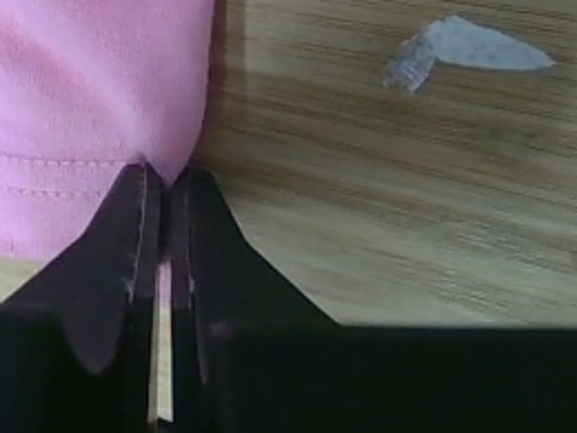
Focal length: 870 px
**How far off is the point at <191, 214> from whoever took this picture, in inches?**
4.7 inches

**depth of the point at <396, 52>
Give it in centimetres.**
12.6 centimetres

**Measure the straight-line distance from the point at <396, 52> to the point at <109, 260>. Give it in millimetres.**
53 millimetres

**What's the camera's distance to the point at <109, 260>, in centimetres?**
10.0 centimetres

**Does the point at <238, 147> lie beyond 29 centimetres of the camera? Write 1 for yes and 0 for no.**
0

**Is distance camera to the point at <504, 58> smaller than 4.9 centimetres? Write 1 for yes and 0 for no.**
0

